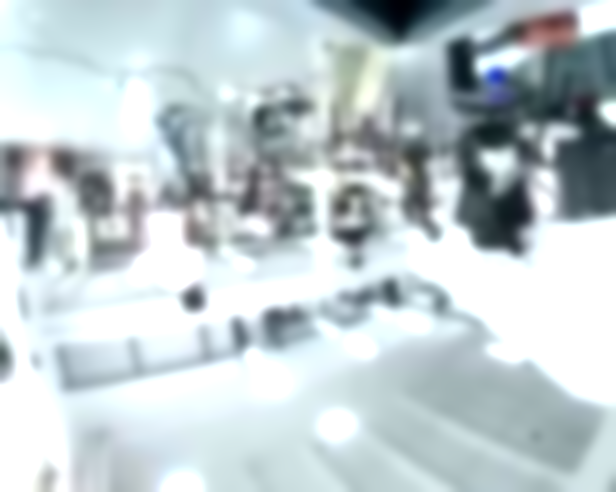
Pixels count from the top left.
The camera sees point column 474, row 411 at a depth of 20.0 feet.
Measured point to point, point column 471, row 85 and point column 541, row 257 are 12.8 feet apart.
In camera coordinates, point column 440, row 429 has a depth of 19.7 feet.
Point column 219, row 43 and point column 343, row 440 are 23.3 feet apart.
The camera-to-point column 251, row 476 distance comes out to 17.2 feet.
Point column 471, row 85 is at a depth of 1.1 feet.
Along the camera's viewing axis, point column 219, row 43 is 4.5 feet out.
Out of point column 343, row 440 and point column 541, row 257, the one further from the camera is point column 343, row 440.
